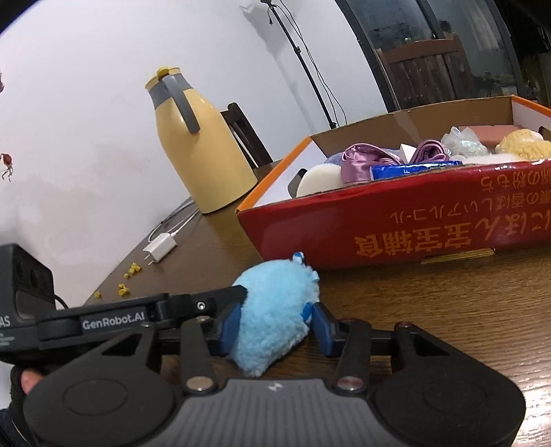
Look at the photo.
Operator: depth from camera for the spot at <393, 312>
A. 12.3 inches
B. 4.0 inches
C. 8.4 inches
D. 5.8 inches
Robot: D
Operator: Identify whichever of the spot at <295, 228> and the spot at <400, 320> lies farther from the camera.
A. the spot at <295, 228>
B. the spot at <400, 320>
Robot: A
Operator: Estimate how far the spot at <295, 228> lies from the spot at <299, 386> in the physical scene.
A. 5.4 inches
B. 10.6 inches
Robot: A
Operator: I want to know how far the spot at <364, 341> is from the camera.
A. 6.6 inches
B. 3.1 inches
C. 1.5 inches
Robot: B
Operator: For this image, determine the depth of the spot at <177, 238>.
A. 12.4 inches
B. 19.1 inches
Robot: B
